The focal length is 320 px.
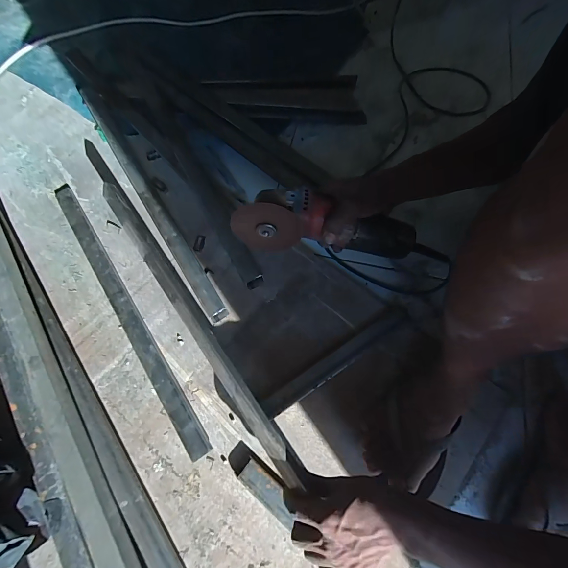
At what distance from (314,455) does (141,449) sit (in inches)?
10.79

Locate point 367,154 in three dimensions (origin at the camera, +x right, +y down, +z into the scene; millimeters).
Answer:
(190, -293, 717)

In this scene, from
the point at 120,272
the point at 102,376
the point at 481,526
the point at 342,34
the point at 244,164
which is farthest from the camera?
the point at 342,34

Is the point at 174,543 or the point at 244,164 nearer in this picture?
the point at 174,543

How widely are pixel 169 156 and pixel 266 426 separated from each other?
0.56 meters

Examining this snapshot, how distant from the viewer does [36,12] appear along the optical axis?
0.97 m

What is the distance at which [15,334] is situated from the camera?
0.52 m

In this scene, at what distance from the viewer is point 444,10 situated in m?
0.89

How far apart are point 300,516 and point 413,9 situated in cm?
119.4

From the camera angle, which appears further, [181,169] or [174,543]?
[181,169]

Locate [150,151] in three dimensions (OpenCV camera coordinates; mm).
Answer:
(-302, -299, 714)

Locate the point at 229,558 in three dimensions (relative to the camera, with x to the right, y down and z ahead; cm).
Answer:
(-7.7, 38.7, 44.6)

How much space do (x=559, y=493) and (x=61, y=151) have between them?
1.12 metres

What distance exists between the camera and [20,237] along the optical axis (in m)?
0.67

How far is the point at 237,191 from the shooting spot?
68.9 centimetres

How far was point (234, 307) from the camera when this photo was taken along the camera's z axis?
22.95 inches

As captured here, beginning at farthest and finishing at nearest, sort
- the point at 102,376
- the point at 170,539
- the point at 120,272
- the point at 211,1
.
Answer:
the point at 211,1 → the point at 120,272 → the point at 102,376 → the point at 170,539

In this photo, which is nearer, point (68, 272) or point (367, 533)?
point (367, 533)

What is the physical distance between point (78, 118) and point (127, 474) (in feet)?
2.60

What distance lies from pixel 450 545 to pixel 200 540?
339 mm

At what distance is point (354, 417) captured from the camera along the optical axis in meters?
0.51

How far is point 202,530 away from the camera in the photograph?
0.46 metres

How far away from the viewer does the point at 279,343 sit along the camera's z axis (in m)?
0.55
